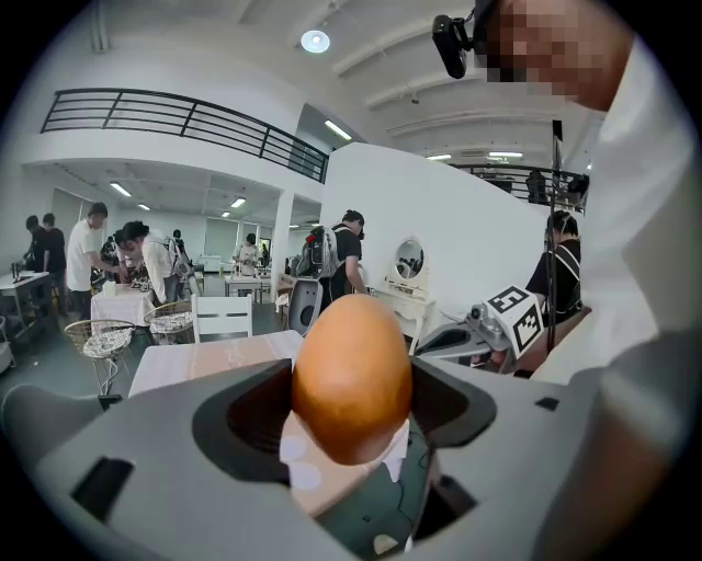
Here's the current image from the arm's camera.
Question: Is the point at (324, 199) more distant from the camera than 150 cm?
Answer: Yes

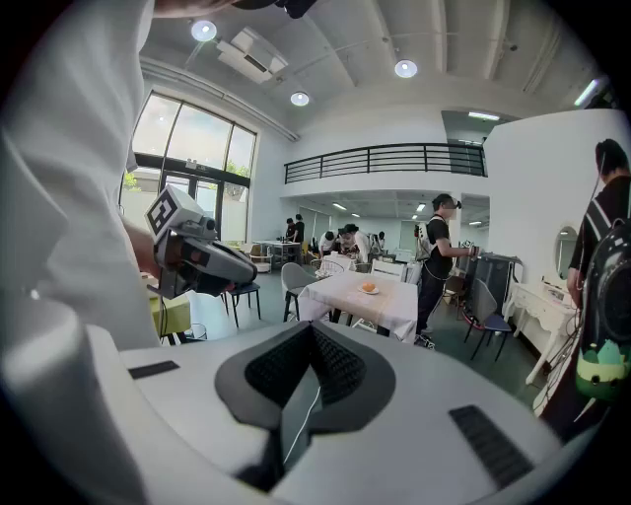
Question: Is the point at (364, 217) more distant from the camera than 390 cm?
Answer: Yes

